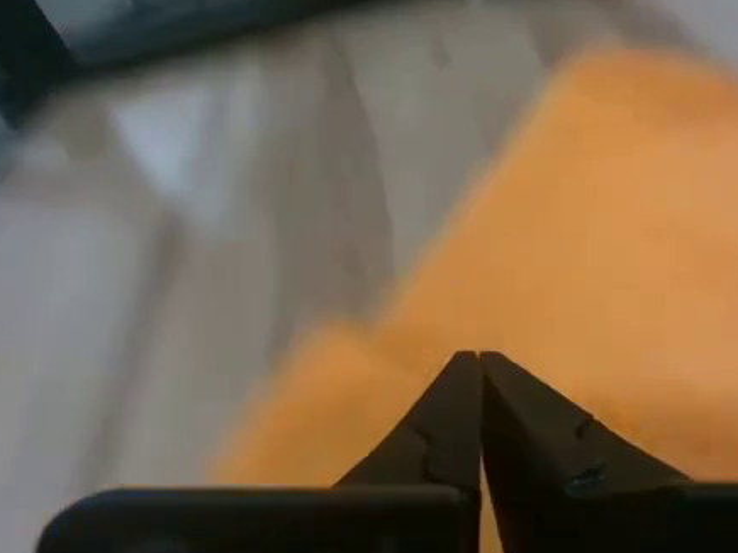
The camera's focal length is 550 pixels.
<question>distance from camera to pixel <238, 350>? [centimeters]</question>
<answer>About 19.1 cm</answer>
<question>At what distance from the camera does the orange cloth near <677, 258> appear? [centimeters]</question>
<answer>About 16.4 cm</answer>
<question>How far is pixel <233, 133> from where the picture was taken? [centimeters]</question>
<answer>About 30.9 cm</answer>
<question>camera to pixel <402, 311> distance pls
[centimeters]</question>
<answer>About 18.1 cm</answer>
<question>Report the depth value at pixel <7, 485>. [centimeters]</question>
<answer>About 17.7 cm</answer>
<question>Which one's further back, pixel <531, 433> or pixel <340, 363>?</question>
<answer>Pixel <340, 363></answer>
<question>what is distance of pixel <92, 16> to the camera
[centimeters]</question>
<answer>About 44.8 cm</answer>
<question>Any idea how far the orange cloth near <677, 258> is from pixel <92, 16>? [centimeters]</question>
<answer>About 46.5 cm</answer>
